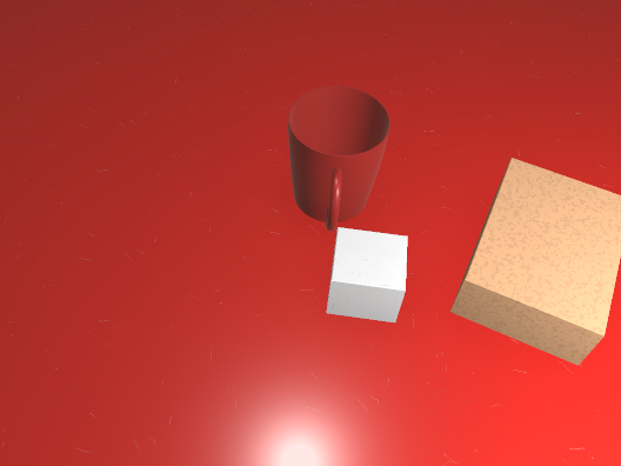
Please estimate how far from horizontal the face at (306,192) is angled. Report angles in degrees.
84°.
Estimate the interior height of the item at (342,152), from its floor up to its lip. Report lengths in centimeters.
10.9 cm.
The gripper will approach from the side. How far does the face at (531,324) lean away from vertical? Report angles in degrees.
0°.
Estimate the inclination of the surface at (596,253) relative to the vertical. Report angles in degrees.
90°.
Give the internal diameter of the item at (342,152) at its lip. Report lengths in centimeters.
9.6 cm.
